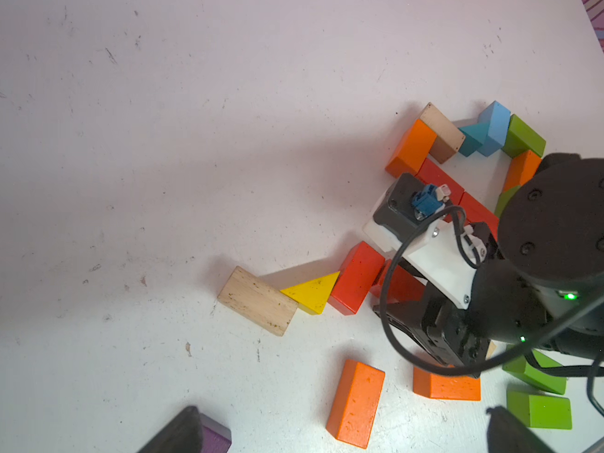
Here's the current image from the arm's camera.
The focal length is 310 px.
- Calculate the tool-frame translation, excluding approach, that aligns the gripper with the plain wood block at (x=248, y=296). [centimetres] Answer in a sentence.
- To line the gripper up with the plain wood block at (x=248, y=296) in its own frame, it should move 7.3 cm left and 5.6 cm down.
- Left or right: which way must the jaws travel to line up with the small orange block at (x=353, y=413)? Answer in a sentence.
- In the photo, the small orange block at (x=353, y=413) is found to the right of the gripper.
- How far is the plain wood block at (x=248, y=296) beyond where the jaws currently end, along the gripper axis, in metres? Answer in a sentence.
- The remaining forward travel before the fingers are even with the plain wood block at (x=248, y=296) is 0.143 m.
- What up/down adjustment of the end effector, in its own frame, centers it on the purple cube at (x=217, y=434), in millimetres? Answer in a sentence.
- The TCP, moving up or down in the gripper's own frame to center on the purple cube at (x=217, y=434), needs to go 126 mm down.
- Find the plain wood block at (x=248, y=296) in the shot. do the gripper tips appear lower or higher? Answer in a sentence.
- In the shot, the gripper tips appear lower than the plain wood block at (x=248, y=296).
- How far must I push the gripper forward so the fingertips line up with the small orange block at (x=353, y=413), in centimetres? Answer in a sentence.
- The fingertips would draw even with the small orange block at (x=353, y=413) after a forward move of 11.0 cm.
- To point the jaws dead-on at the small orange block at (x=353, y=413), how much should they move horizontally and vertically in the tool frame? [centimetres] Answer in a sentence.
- Aligning the claw with the small orange block at (x=353, y=413) in the end effector's frame takes 1.1 cm right and 14.4 cm down.
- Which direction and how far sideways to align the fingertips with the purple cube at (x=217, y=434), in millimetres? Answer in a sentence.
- Relative to the jaws, the side-to-side position of the purple cube at (x=217, y=434) is 88 mm left.
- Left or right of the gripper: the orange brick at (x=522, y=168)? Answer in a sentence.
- To grasp the orange brick at (x=522, y=168), the jaws have to slide right.
